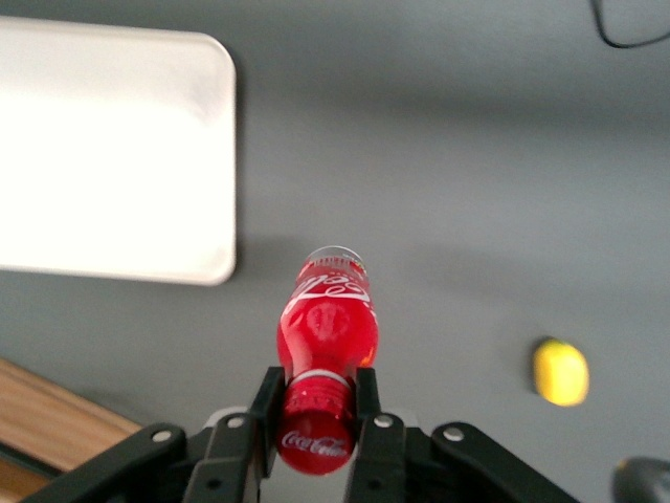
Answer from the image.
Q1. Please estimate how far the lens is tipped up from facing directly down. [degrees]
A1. About 16 degrees

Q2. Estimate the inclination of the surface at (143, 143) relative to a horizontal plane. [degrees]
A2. About 0 degrees

